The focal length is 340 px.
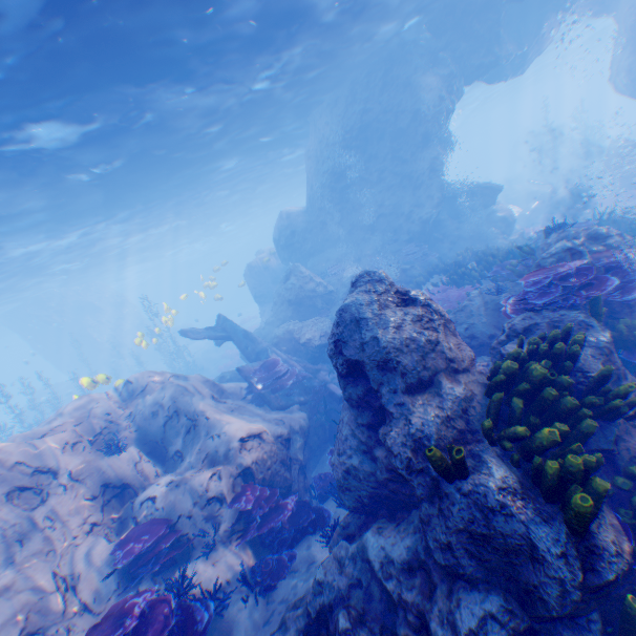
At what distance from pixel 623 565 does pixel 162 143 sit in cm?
1937

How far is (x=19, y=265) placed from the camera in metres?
23.9

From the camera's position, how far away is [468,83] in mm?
17911

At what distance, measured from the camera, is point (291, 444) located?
9.75 metres

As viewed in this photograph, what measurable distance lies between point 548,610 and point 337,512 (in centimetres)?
492

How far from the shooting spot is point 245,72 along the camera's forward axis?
13.2 metres

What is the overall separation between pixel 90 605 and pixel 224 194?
29422 millimetres

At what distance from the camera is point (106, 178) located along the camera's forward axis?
55.3ft

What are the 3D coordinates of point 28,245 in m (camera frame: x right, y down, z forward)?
(-17.81, -4.52, 20.98)

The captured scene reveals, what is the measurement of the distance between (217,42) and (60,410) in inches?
488

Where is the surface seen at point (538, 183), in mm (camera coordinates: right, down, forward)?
(21612, -13200, 32098)

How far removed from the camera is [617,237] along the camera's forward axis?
7265 millimetres

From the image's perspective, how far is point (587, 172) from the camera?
104 ft

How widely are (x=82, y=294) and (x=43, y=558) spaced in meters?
42.7

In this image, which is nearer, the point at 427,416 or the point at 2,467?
the point at 427,416

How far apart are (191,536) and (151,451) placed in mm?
3549

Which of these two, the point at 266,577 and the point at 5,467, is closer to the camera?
the point at 266,577

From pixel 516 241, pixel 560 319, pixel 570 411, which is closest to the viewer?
pixel 570 411

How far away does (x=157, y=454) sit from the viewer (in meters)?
9.40

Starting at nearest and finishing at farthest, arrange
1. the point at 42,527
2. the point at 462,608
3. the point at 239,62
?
the point at 462,608, the point at 42,527, the point at 239,62

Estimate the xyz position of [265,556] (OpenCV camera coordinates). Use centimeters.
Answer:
(-96, 433, 623)

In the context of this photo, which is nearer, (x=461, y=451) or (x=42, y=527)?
(x=461, y=451)

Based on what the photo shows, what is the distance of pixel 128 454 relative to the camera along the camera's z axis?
815 centimetres
